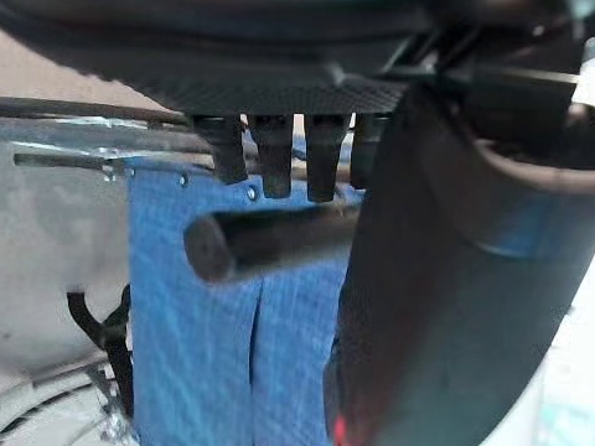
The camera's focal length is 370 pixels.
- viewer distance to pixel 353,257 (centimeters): 7
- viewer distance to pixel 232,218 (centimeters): 15
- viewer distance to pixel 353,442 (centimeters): 7
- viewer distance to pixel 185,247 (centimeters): 15
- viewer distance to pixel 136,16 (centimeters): 5
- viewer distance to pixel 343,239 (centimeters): 19
